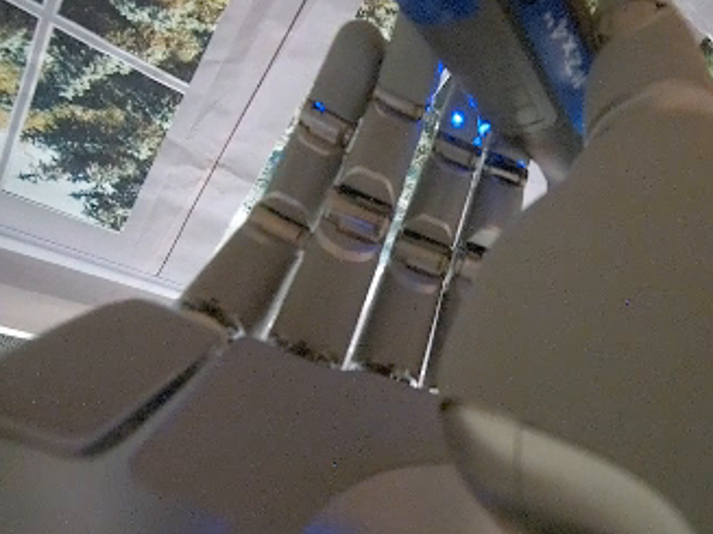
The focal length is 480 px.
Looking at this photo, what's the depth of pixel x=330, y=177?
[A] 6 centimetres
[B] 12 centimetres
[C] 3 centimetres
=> [B] 12 centimetres
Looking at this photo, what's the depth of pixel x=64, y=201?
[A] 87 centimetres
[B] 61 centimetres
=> [B] 61 centimetres
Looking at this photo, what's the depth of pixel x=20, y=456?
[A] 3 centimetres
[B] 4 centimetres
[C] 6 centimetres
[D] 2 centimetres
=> [C] 6 centimetres
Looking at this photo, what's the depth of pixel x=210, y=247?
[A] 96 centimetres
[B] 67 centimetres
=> [B] 67 centimetres
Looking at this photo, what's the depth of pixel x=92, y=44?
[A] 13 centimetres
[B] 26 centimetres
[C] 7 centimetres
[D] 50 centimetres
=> [D] 50 centimetres
